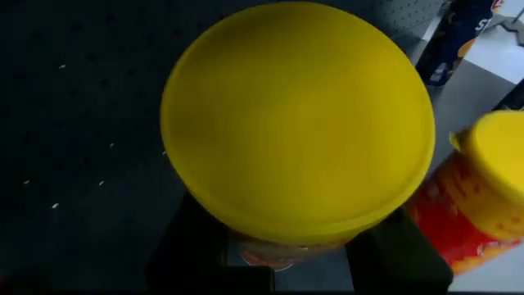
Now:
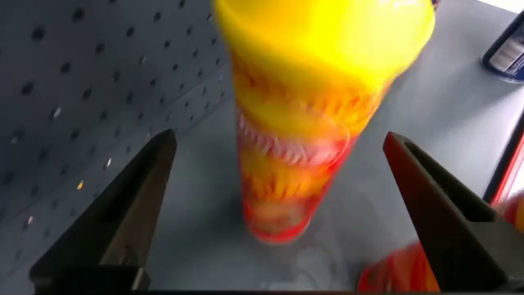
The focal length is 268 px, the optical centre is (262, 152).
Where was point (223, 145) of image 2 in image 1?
hidden
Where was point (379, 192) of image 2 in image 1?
hidden
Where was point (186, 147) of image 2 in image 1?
hidden
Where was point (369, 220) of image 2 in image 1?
hidden
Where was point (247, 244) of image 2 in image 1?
hidden
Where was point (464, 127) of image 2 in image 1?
hidden
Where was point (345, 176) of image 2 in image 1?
hidden
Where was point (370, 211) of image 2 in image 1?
hidden
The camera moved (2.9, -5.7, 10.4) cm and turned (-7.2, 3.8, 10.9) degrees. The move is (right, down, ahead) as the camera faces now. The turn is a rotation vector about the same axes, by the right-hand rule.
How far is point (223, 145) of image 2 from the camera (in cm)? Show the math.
Same point in image 1: hidden, so can't triangulate
Depth ≈ 30.2 cm
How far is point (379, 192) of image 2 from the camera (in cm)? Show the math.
Same point in image 1: hidden, so can't triangulate
Depth ≈ 26.5 cm
